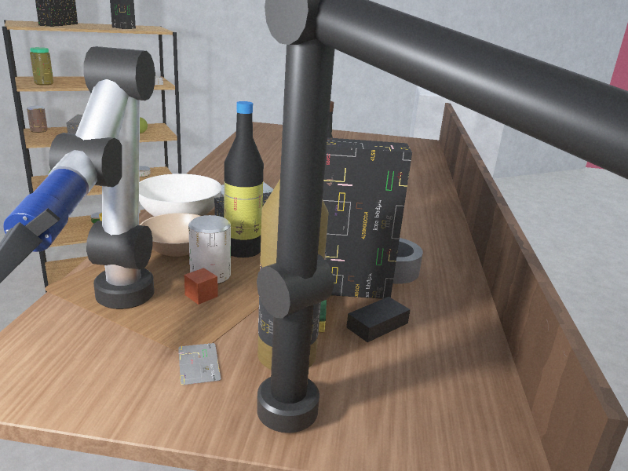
farther from viewpoint the cube seen at 201,286 vs the card seen at 198,363: The cube
the spot at pixel 329,380 depth value: 29 inches
the spot at pixel 448,33 depth: 15 inches
the can seen at 210,246 depth from viewpoint: 36 inches
the block seen at 377,319 range from camera: 33 inches
